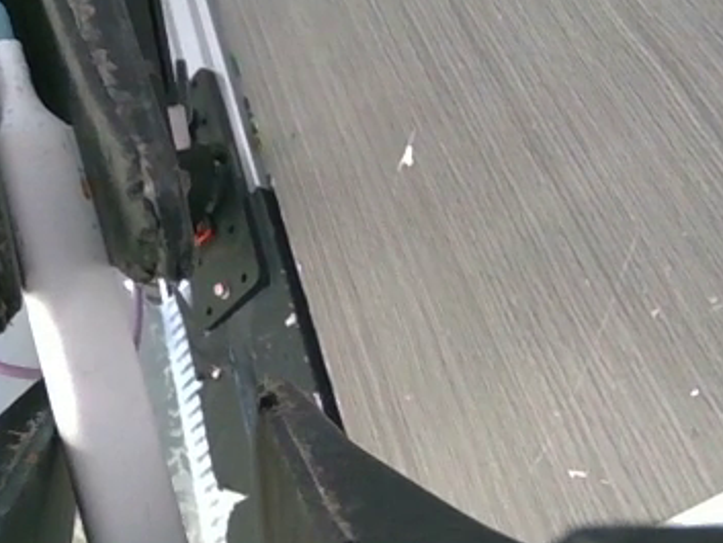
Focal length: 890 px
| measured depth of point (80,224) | 10 centimetres. |
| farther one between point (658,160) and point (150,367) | Point (150,367). |
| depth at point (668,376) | 36 centimetres. |
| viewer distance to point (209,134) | 63 centimetres. |
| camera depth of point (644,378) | 37 centimetres. |
